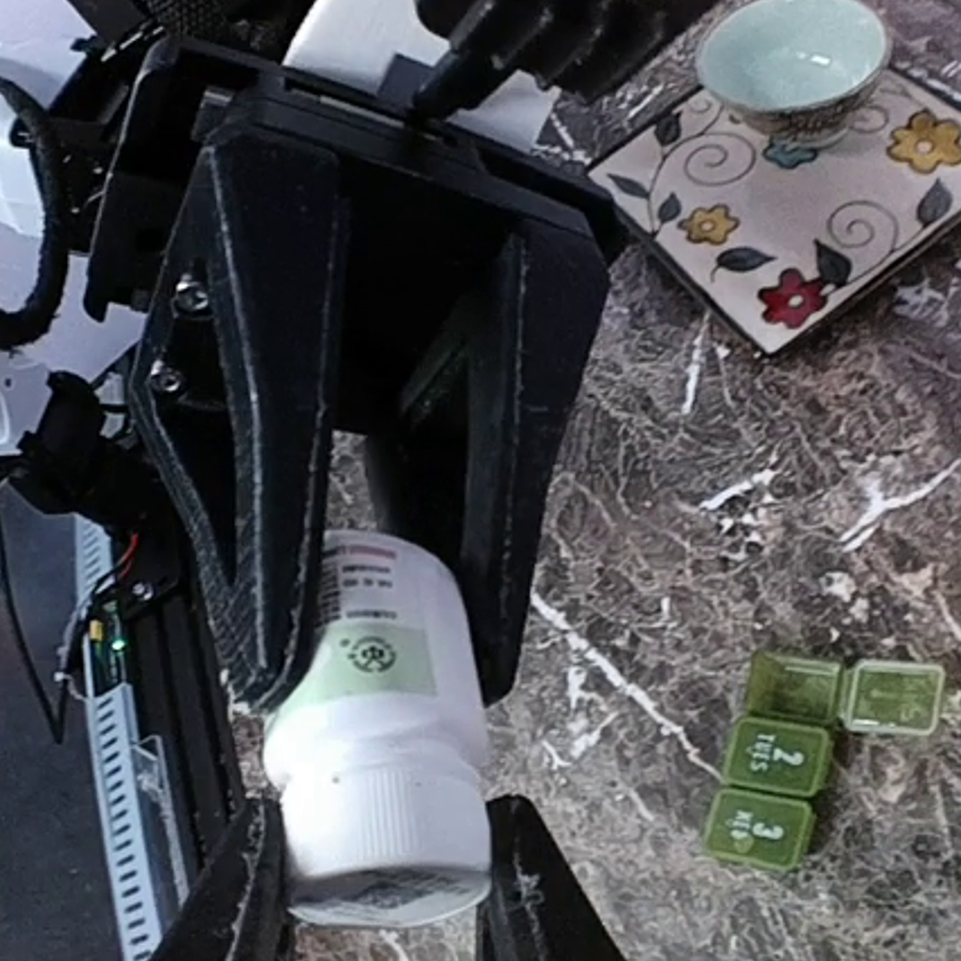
Prompt: Work out how far left or right the bottle near (375,752) is from the claw.
Response: Left by 1 millimetre

Prompt: In the gripper's own coordinates, how far up or down is the bottle near (375,752) from its approach axis?
Response: Up by 19 millimetres

